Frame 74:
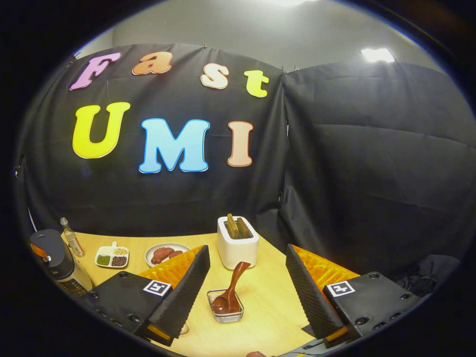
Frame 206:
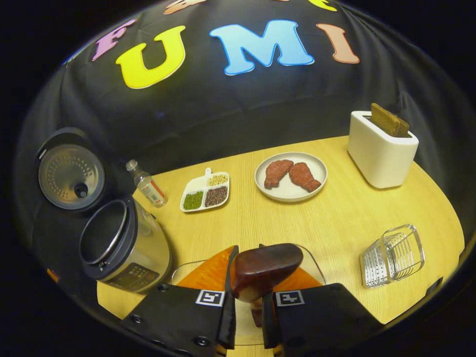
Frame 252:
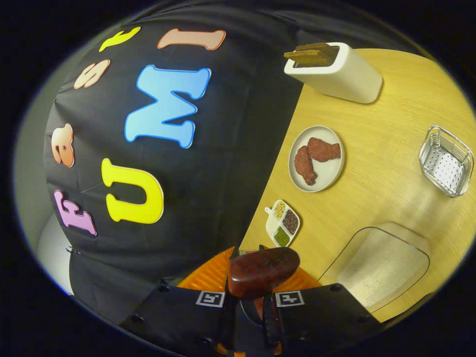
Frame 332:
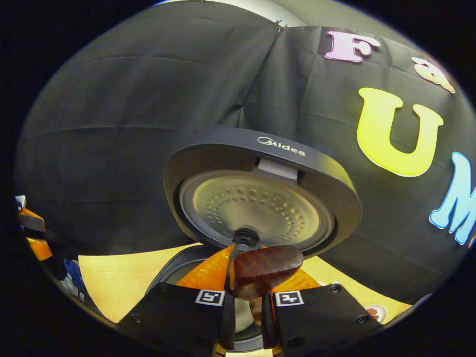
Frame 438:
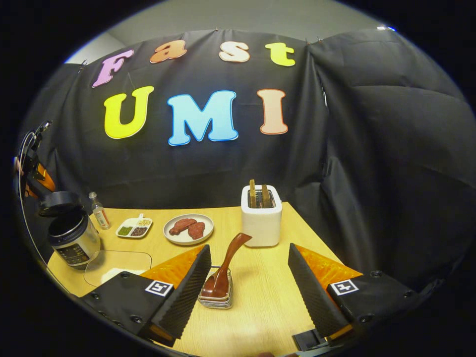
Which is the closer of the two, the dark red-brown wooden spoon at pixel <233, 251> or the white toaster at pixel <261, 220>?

The dark red-brown wooden spoon

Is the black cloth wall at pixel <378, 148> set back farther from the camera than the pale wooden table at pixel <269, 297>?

Yes

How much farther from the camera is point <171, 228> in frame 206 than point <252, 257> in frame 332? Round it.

13 inches

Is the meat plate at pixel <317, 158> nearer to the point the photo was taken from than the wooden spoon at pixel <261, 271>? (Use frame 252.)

No

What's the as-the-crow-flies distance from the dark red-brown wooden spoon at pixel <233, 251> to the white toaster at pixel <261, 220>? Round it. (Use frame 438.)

Approx. 6 inches

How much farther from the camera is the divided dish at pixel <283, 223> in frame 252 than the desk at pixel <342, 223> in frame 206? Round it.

10 inches

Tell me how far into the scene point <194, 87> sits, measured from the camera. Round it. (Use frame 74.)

Approx. 29 inches

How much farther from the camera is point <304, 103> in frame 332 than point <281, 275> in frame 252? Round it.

22 inches

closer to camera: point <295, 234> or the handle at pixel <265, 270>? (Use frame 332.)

The handle at pixel <265, 270>

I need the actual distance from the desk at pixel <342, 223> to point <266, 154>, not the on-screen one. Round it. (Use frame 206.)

Approx. 15 inches

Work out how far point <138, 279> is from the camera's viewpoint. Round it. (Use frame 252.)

Approx. 28 inches

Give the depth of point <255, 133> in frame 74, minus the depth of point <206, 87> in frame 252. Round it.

19 inches

